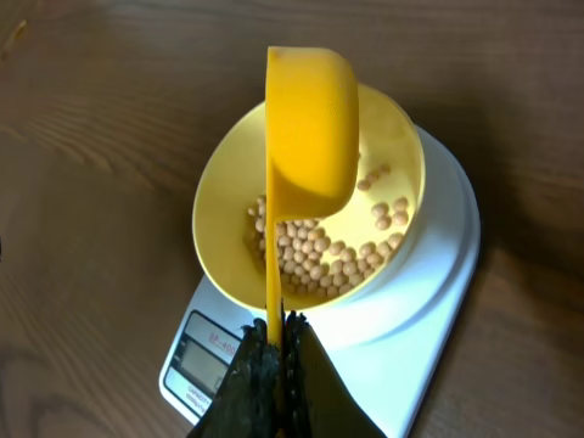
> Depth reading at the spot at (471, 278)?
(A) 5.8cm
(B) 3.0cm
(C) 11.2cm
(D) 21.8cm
D
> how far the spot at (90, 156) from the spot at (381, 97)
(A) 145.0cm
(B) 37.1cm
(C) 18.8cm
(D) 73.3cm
B
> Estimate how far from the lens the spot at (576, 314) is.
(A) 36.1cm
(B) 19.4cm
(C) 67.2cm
B
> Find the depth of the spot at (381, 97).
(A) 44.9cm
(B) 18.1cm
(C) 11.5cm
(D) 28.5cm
B
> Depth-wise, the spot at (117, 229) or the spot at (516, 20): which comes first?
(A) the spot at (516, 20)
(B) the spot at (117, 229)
A
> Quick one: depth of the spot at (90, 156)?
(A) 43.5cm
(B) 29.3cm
A
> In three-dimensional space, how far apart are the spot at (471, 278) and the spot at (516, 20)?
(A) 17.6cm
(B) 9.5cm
A
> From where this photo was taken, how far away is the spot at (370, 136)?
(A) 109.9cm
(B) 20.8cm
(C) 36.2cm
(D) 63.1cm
B
